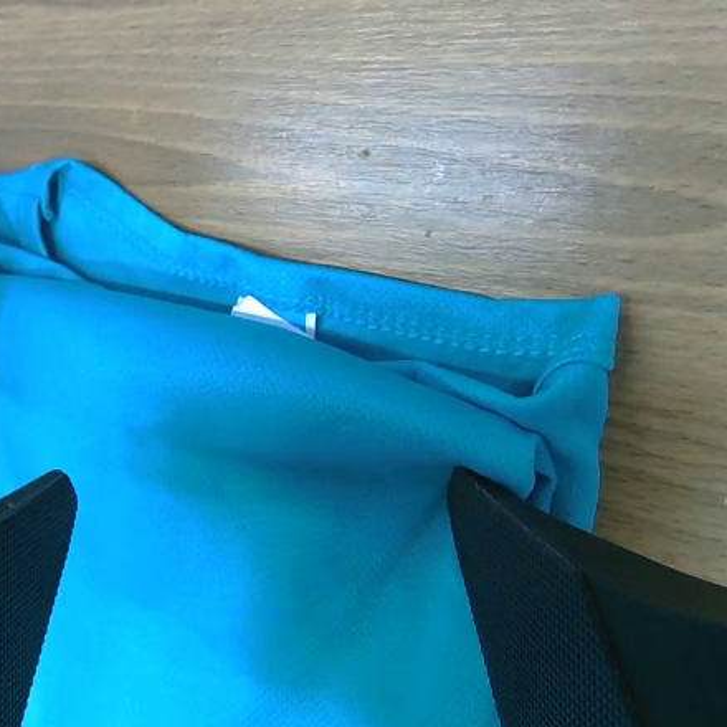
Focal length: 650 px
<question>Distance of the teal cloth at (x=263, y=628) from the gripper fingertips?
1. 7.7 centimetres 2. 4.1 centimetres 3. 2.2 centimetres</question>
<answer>2</answer>
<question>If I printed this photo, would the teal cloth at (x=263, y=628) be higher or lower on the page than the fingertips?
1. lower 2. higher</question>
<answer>1</answer>
